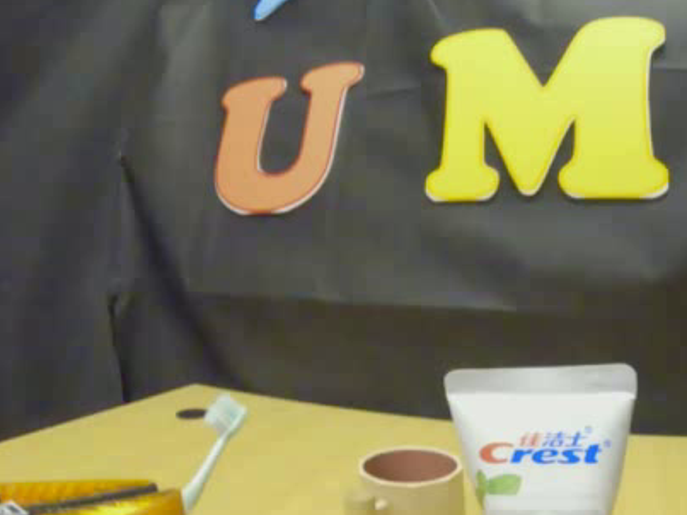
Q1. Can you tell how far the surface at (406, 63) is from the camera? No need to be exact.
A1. Around 86 centimetres.

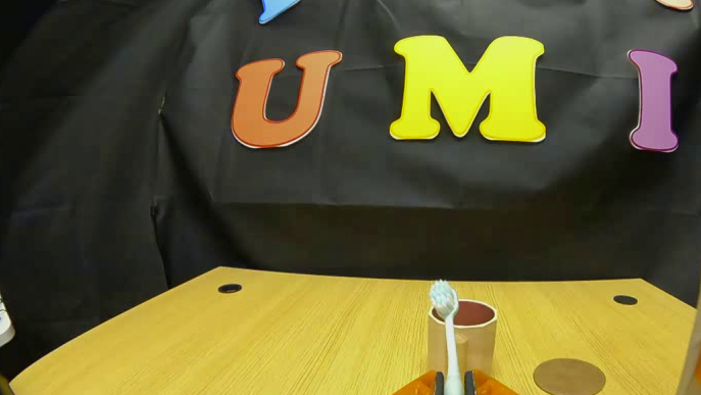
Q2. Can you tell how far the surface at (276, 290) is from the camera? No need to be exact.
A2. Around 62 centimetres.

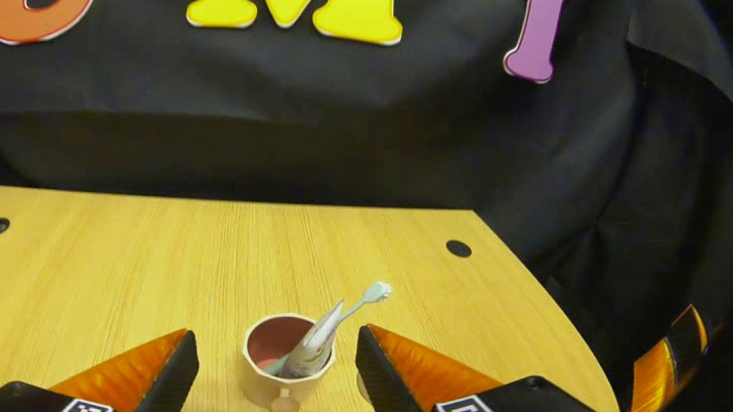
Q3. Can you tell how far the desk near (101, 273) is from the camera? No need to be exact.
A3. Around 30 centimetres.

